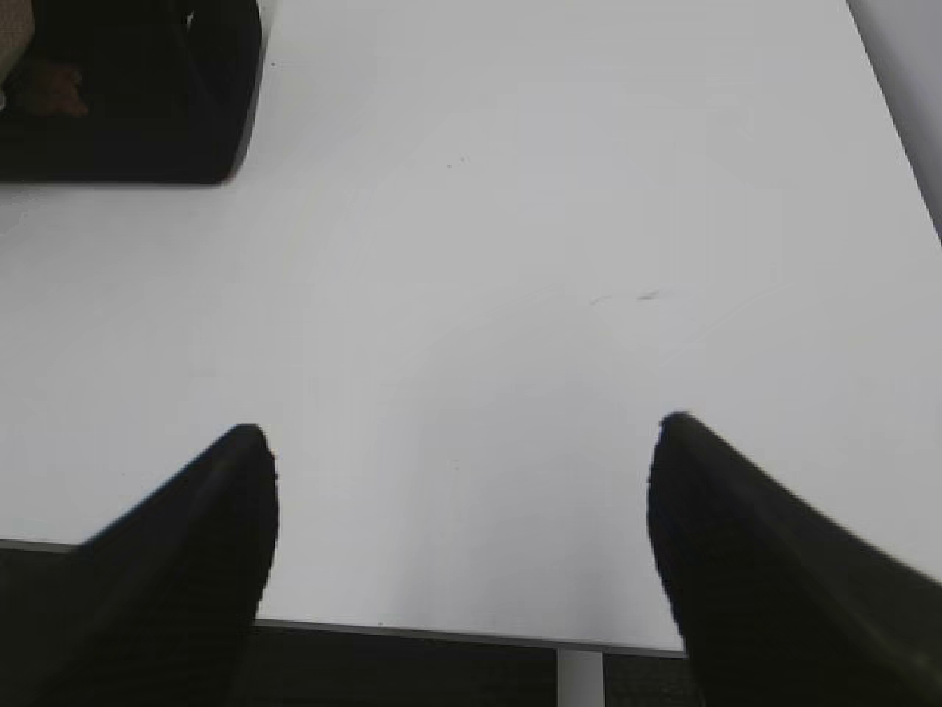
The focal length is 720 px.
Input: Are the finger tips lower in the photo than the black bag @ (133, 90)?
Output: Yes.
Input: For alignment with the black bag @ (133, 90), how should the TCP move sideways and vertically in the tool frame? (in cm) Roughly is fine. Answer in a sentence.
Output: In the wrist camera view, aligning the jaws with the black bag @ (133, 90) takes a move of 17 centimetres left and 3 centimetres up.
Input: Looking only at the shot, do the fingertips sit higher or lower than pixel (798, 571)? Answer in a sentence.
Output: In the shot, the fingertips appear higher than pixel (798, 571).
